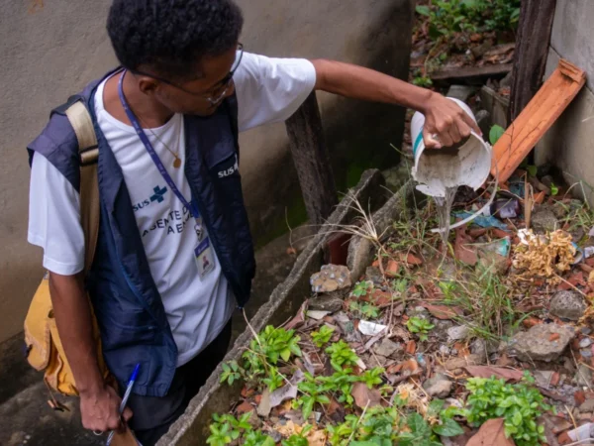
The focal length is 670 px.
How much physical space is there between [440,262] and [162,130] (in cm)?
145

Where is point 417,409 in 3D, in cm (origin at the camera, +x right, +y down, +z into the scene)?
(43, 66, 237)

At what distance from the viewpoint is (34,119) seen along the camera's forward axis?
3.51m

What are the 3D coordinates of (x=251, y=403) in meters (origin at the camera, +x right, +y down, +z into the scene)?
(-0.17, 0.69, 2.56)

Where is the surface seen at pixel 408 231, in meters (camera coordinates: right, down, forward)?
(0.53, 0.04, 3.16)

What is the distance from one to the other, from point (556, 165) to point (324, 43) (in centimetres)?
186

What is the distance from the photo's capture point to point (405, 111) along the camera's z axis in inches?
225

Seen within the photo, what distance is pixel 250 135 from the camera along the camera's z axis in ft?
14.8

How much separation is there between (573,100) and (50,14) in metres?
2.61

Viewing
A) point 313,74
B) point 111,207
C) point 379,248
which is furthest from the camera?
point 379,248

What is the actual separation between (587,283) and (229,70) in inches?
67.8

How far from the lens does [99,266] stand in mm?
2352

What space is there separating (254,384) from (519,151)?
1.70m

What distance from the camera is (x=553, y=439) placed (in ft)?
7.22

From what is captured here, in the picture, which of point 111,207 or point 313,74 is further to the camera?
point 313,74

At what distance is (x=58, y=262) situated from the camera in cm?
212

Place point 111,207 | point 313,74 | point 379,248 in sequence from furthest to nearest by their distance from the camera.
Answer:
point 379,248, point 313,74, point 111,207

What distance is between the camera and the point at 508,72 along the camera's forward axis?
16.5 ft

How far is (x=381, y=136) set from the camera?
5.60 m

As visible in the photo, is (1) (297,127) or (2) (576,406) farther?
(1) (297,127)

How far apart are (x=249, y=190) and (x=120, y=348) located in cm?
239

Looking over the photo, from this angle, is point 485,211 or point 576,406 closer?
point 576,406

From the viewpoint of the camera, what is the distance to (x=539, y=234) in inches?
120
